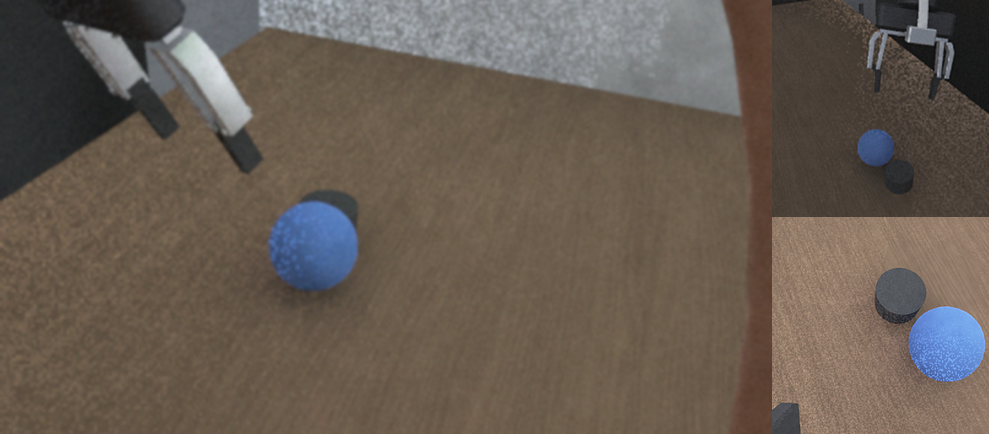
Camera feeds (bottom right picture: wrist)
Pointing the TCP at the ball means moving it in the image up.
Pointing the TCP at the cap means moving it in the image up.
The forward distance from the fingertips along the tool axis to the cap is twelve centimetres.
